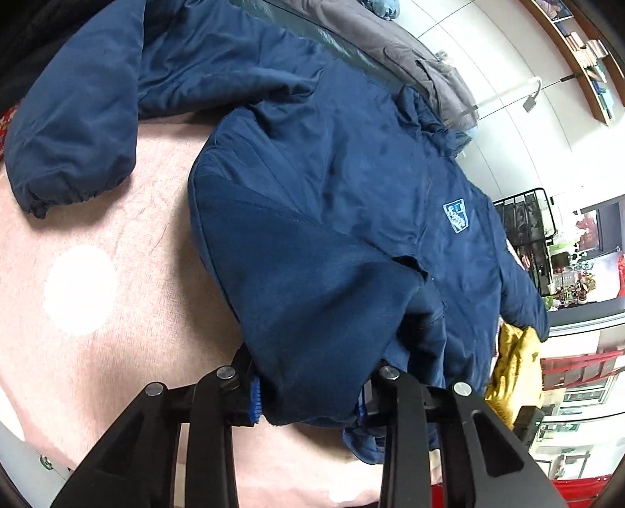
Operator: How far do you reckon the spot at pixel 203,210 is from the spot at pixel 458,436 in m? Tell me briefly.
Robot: approx 0.152 m
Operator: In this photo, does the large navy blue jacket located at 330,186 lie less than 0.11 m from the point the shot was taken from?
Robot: no
